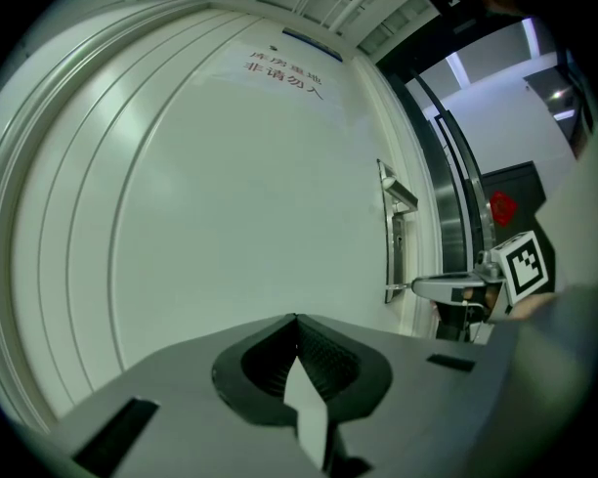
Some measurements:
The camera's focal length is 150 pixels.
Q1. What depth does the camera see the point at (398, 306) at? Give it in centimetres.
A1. I'd estimate 29.3 centimetres.

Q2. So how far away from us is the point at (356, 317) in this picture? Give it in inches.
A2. That's 9.0 inches.

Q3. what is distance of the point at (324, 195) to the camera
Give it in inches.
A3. Estimated at 8.9 inches.

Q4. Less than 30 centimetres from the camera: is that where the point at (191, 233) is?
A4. yep

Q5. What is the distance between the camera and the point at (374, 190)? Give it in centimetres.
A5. About 29.5 centimetres from the camera.

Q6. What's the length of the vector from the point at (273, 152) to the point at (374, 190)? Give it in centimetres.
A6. Just about 22.7 centimetres.

